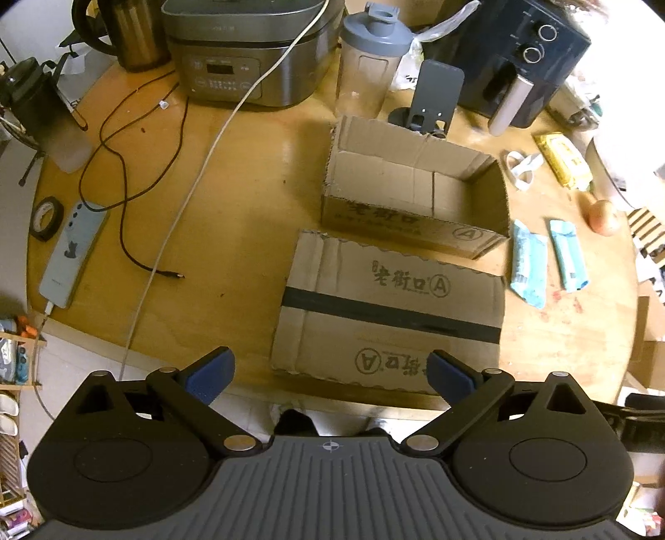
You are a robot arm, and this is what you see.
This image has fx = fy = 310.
**Need to know if the phone near (69, 255) is further from the camera than the closed cardboard box near (391, 308). Yes or no?**
Yes

**does the camera sit more than 20 cm from the desk near (233, 215)
Yes or no?**
Yes

**what is distance of the surface at (348, 225) to the camera
Use cm.**
35.0 cm from the camera.

**Is the surface at (406, 224) farther from the camera than the surface at (338, 178)? Yes or no?**
No

**Tell me how far into the scene the open cardboard box near (416, 190) sits, measured from the camera. Use cm.**
Maybe 39.5 cm.

**Report the depth value at the surface at (539, 305). Use cm.**
37.4 cm from the camera.

**Check if the surface at (135, 75) is closer to camera than the surface at (341, 66). Yes or no?**
No

**Under 20 cm from the camera, the surface at (438, 117)? Yes or no?**
No

